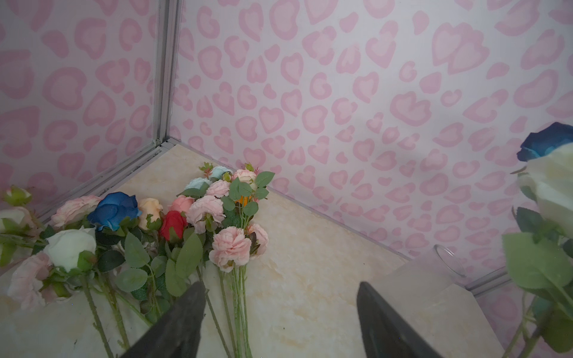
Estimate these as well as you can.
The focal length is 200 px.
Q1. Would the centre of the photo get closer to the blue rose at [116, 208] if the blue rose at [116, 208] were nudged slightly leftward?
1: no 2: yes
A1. 1: no

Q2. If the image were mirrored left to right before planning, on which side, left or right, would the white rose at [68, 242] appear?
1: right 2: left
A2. 1: right

